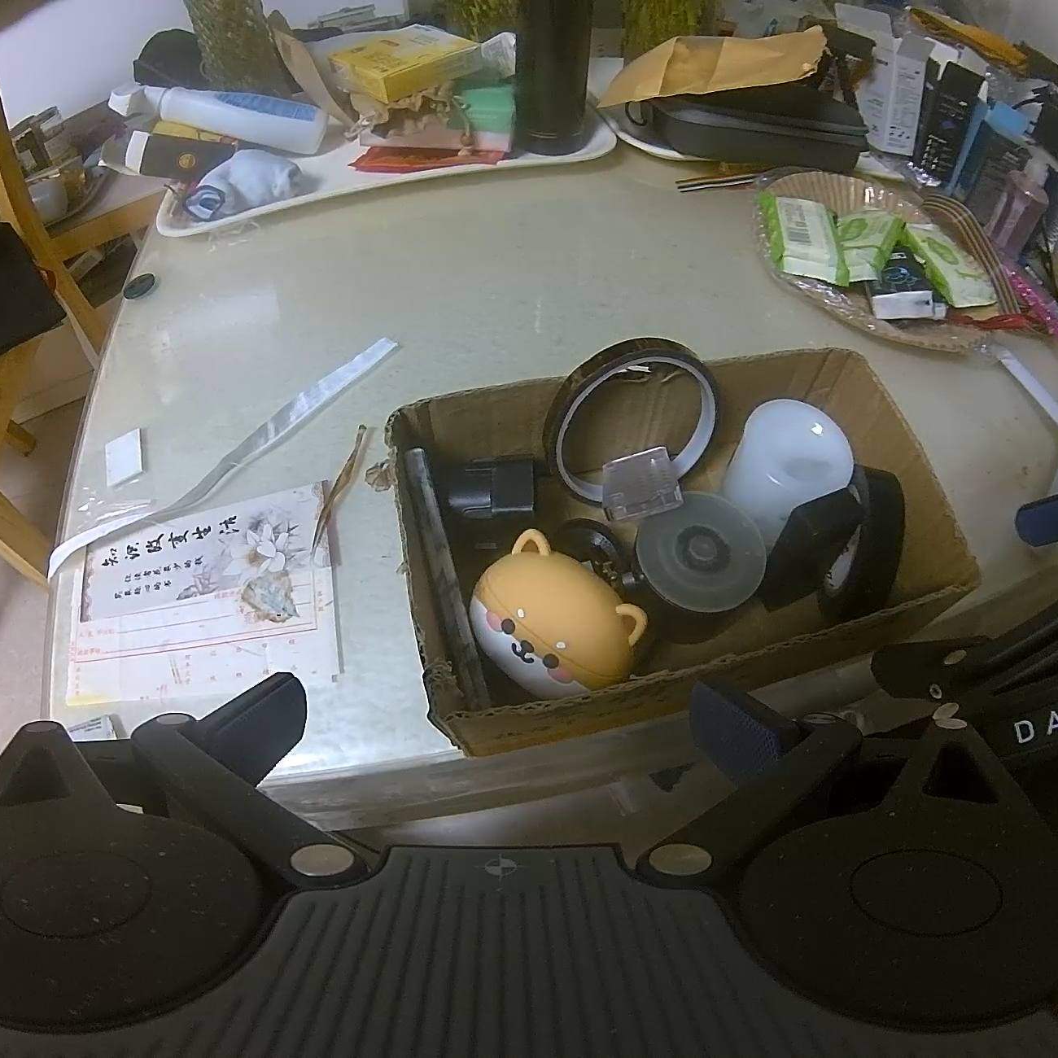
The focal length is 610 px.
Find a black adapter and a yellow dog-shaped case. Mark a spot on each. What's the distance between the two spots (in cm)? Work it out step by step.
Black adapter: at (493, 492), depth ≈ 25.6 cm
Yellow dog-shaped case: at (553, 627), depth ≈ 22.2 cm
Gap across the image ≈ 5.7 cm
Depth gap = 25.6 - 22.2 = 3.4 cm
Distance = √(gap across the image² + depth gap²) = √(5.7² + 3.4²) = 6.6 cm
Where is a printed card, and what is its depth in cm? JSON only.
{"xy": [204, 593], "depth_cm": 28.7}
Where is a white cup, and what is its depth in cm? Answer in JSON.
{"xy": [789, 464], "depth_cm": 24.1}
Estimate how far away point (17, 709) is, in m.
0.681
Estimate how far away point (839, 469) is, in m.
0.239
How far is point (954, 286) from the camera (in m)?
0.351
